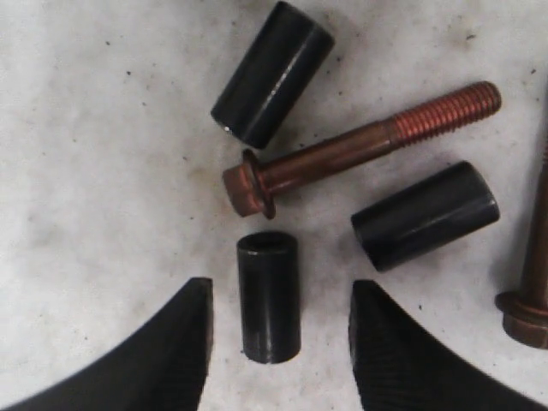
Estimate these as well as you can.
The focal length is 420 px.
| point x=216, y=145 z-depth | 124 millimeters |
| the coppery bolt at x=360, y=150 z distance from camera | 111 millimeters |
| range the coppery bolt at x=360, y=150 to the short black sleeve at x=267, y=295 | 48 millimeters |
